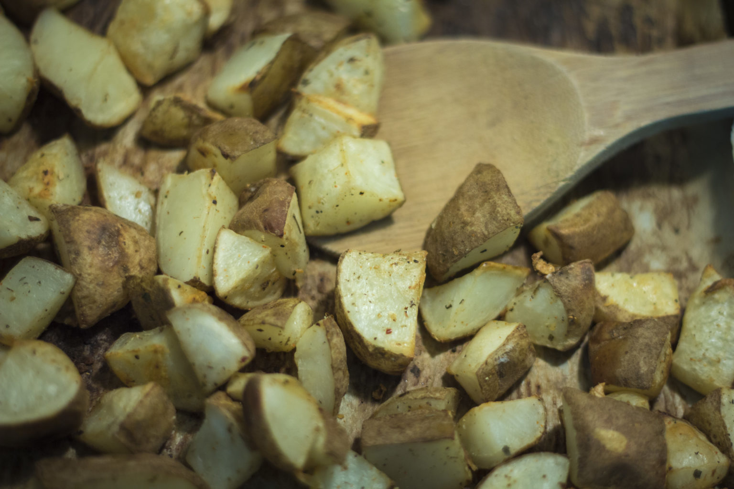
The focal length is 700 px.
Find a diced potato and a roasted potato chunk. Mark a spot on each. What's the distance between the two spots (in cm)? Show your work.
Diced potato: pixel (379, 305), depth ≈ 16.6 cm
Roasted potato chunk: pixel (472, 224), depth ≈ 17.2 cm
Offset across the image ≈ 3.0 cm
Depth offset = 17.2 − 16.6 = 0.6 cm
Distance = √(offset across the image² + depth offset²) = √(3.0² + 0.6²) = 3.1 cm
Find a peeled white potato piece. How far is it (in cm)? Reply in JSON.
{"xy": [83, 70], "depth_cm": 18.4}
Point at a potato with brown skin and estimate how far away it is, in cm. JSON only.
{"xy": [100, 258], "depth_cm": 16.1}
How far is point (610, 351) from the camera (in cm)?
17.2
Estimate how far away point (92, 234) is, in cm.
16.2
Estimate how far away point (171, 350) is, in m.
0.159
